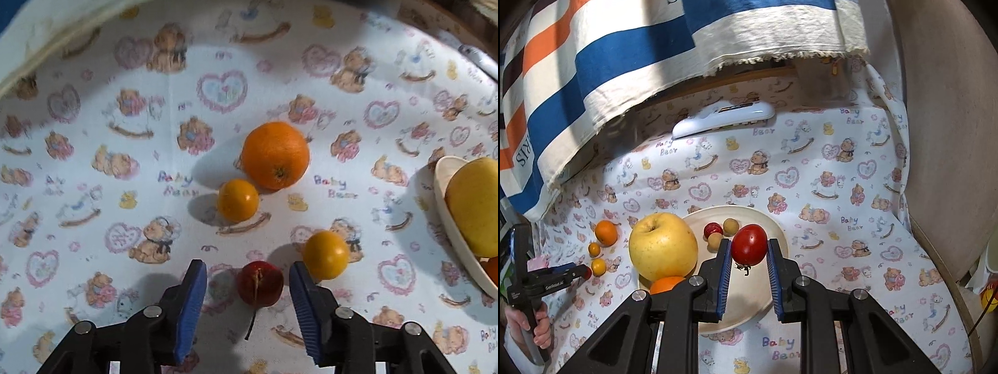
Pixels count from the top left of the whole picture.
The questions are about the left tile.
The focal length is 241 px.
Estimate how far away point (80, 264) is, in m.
0.136
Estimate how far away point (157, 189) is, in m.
0.185
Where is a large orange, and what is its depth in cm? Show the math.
Pixel: (274, 155)
Opposite edges: (252, 130), (298, 180)
Span in the image = sqrt((298 - 252)^2 + (180 - 130)^2) = 68 px
Actual span ≈ 4.9 cm
Distance = focal length * actual span / span in the image = 241 * 4.9 / 68 = 17.4 cm
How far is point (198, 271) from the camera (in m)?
0.106
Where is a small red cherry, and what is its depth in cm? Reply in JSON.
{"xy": [261, 283], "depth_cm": 12.1}
